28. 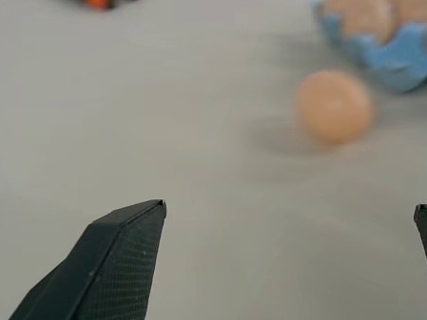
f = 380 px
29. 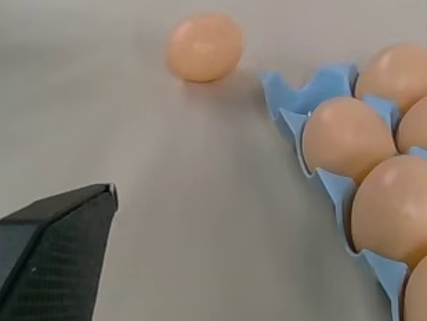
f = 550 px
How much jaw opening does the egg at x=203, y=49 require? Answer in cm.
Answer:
4.4 centimetres
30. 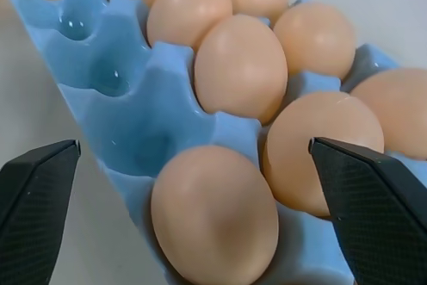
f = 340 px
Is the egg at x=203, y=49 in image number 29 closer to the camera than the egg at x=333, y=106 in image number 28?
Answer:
no
